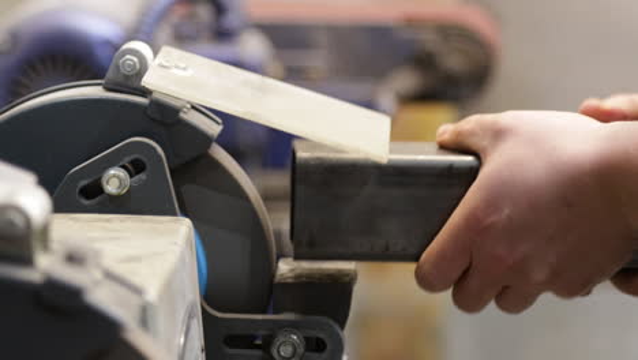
Prompt: Ignore everything else; how wide is the metal workpiece at (374, 201) (inches)? Roughly is fine.
Response: 2 inches

Prompt: Need depth of the metal workpiece at (374, 201) from the camera. In inches, please. Roughly is fine.
Response: 25 inches

